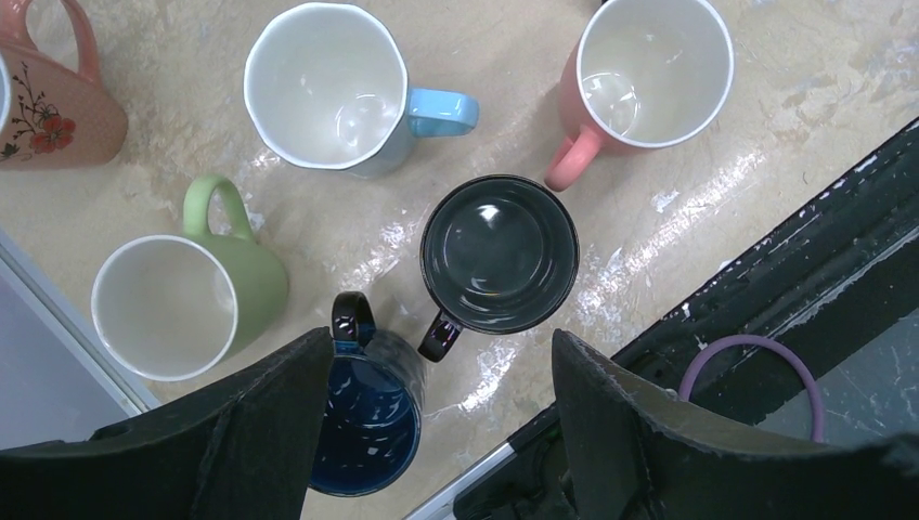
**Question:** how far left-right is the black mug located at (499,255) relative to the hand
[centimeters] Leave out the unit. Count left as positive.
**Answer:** -3.2

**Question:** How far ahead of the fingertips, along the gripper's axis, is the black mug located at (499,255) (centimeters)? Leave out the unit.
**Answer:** 15.1

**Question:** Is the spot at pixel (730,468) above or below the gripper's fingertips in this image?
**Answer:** below

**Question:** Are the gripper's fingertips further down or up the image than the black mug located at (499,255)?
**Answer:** down

